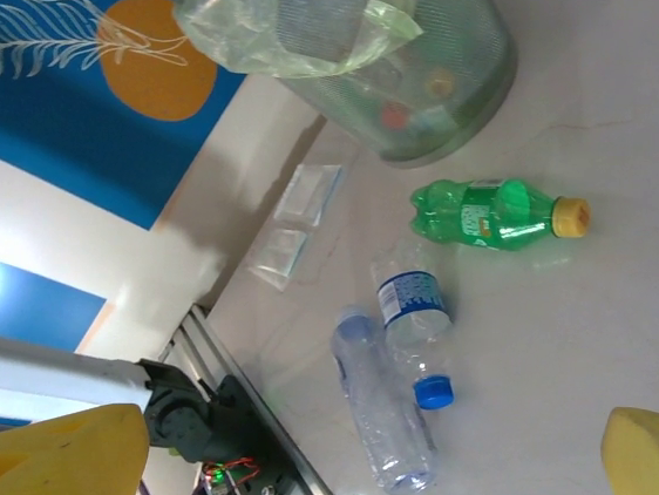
<question>Working up from the photo's lower edge, would the blue cap at [434, 393] be met later than the green bottle at [494, 214]?</question>
<answer>No.</answer>
<question>Which side border of the image, right or left, has less space between it and the blue cap at [434, 393]?</question>
<answer>Right.</answer>
<question>If you index the photo as a matrix with rows counted from the top, does the green bottle at [494, 214] sit in a later row than the blue cap at [434, 393]?</question>
<answer>No.</answer>
<question>Turned upside down, would this picture show the blue cap at [434, 393] on the gripper's right?</question>
<answer>No.</answer>
